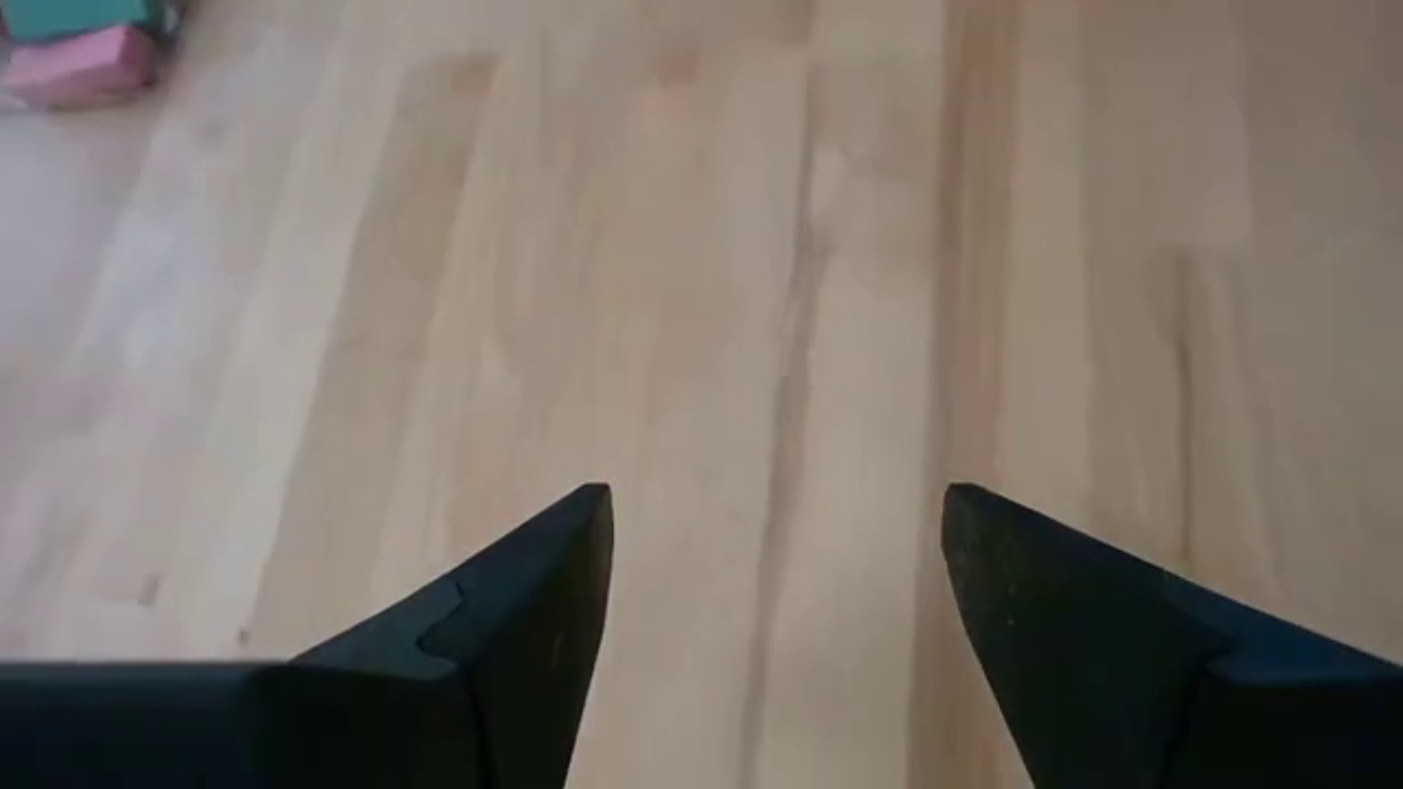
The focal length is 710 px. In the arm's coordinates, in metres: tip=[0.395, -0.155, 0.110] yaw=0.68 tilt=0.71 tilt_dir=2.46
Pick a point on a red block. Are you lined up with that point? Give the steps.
Red block: at (80, 73)
Spot straight below the gripper: (811, 588)
Error right in the picture ≈ -0.348 m
Error up in the picture ≈ 0.256 m
Picture right, in the arm's axes = (cos(yaw), sin(yaw)) = (cos(0.68), sin(0.68)) = (0.778, 0.629)
Picture up, in the arm's axes = (-sin(yaw), cos(yaw)) = (-0.629, 0.778)
Move = error right × picture right + error up × picture up = -0.348 × (0.778, 0.629) + 0.256 × (-0.629, 0.778) = (-0.432, -0.020) m
New position = tip + move = (0.395, -0.155) + (-0.432, -0.020) = (-0.037, -0.175) m
Distance to move = √((-0.432)² + (-0.020)²) = 0.432 m
Lined up (within 0.02 m)? 0.432 ≥ 0.02, so no
